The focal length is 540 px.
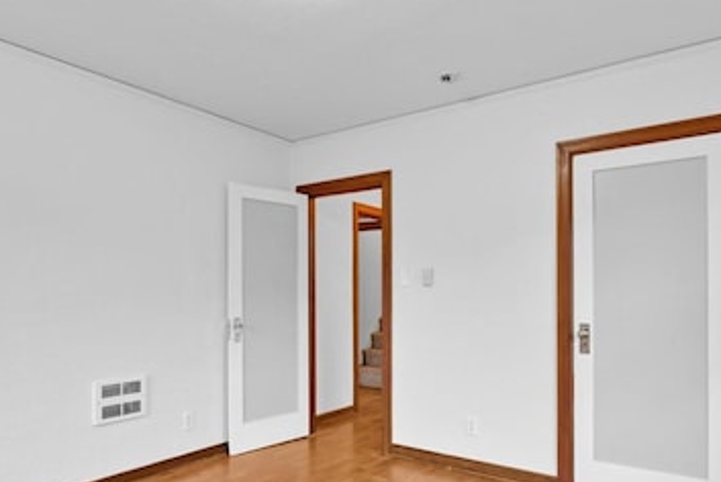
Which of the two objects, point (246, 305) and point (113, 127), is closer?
point (113, 127)

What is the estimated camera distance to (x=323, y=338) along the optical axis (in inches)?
209

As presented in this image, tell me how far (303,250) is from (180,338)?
1384 millimetres

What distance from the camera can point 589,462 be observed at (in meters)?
3.22

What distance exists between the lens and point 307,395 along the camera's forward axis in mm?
4612

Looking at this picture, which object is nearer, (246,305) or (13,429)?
(13,429)

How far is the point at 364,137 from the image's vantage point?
4498 mm

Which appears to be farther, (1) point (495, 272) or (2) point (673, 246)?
(1) point (495, 272)

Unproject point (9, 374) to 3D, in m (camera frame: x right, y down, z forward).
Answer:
(-1.96, 0.75, 2.83)

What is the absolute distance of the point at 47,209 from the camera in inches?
123

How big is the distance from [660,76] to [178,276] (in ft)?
10.9

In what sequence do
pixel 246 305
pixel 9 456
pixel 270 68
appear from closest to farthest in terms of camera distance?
pixel 9 456
pixel 270 68
pixel 246 305

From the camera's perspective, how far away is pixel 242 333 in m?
4.16

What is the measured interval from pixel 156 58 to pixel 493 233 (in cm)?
241

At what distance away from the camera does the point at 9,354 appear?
9.33 ft

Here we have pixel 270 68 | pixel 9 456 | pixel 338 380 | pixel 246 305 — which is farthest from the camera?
pixel 338 380

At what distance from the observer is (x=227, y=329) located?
4093 mm

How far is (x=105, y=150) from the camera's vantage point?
3.46 m

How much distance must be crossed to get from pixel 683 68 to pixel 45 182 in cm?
371

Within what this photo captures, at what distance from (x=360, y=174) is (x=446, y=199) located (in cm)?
83

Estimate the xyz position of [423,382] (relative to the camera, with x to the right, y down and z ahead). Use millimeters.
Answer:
(462, 1078, 3947)

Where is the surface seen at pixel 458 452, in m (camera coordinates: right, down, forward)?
(0.69, 1.52, 3.73)

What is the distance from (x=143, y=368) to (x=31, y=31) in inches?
82.5
